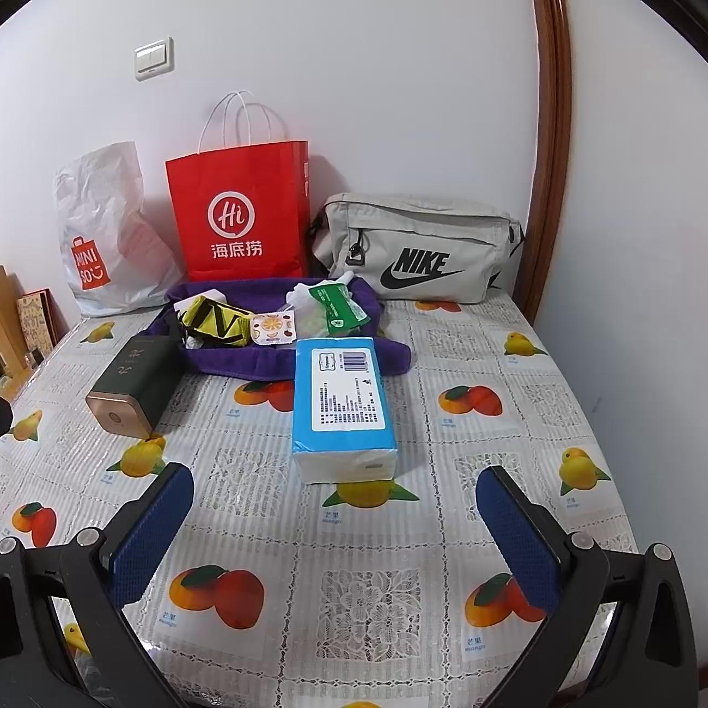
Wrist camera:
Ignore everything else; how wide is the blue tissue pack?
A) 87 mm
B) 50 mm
A
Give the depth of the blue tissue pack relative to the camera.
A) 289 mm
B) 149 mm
A
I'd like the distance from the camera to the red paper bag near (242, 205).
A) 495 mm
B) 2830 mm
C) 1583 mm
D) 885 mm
A
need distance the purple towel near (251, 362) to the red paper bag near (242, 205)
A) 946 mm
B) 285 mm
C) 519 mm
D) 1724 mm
B
